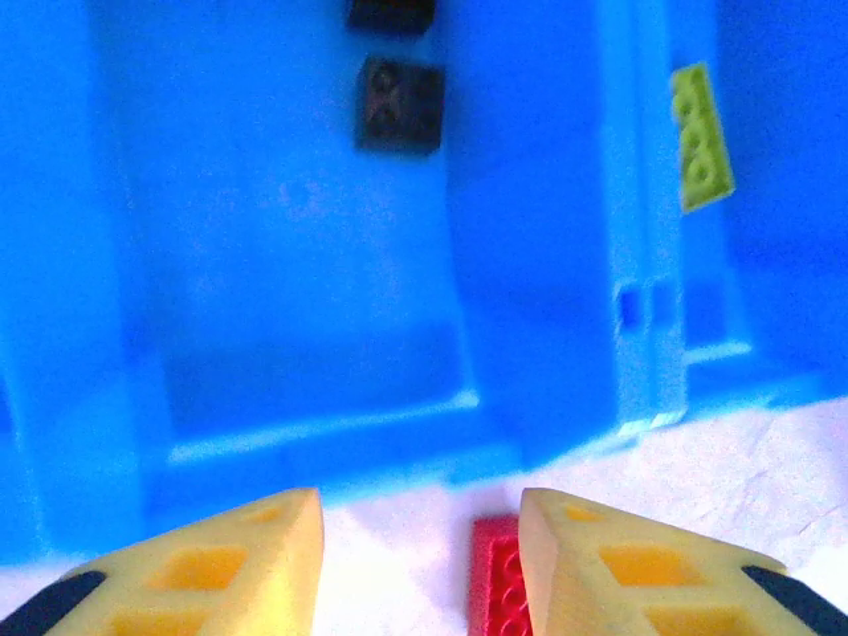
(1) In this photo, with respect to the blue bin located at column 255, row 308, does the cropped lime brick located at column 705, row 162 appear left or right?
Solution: right
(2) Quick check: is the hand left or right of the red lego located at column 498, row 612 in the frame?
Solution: left
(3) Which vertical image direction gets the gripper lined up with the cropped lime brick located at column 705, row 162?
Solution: up
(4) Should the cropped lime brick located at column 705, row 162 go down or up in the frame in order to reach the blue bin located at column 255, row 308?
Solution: down
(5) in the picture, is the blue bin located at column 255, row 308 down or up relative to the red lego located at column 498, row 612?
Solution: up
